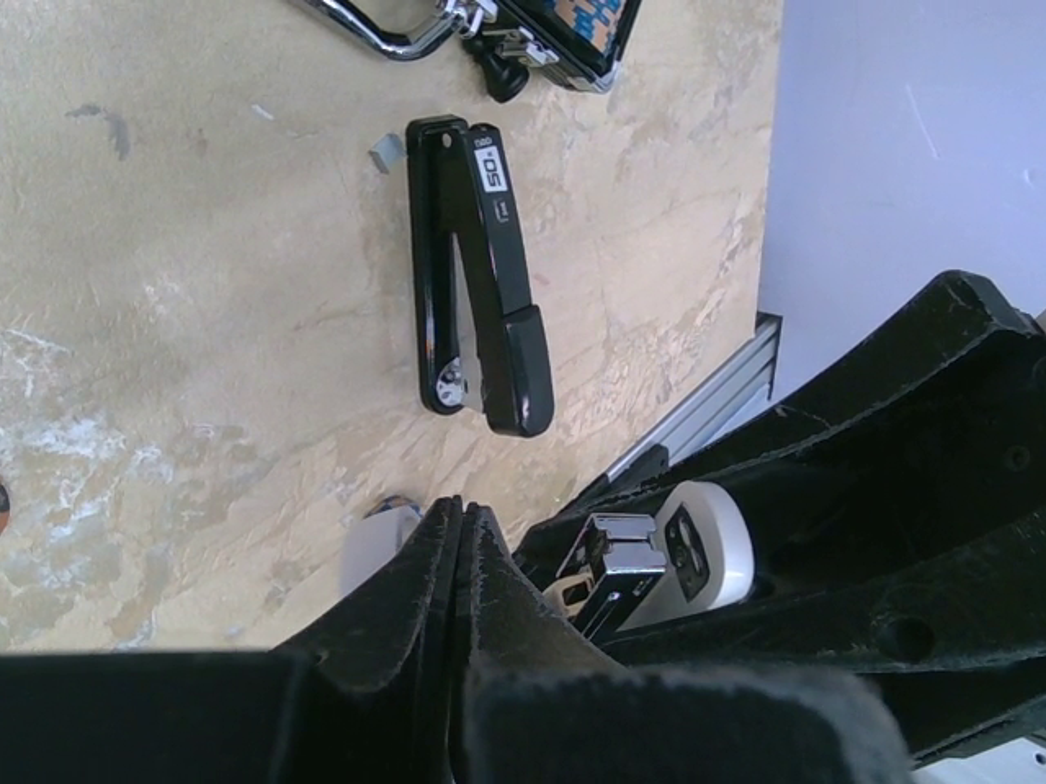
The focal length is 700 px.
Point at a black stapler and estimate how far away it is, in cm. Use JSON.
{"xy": [463, 213], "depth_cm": 31.4}
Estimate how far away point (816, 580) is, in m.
0.18
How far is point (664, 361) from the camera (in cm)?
56.4
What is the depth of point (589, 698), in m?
0.03
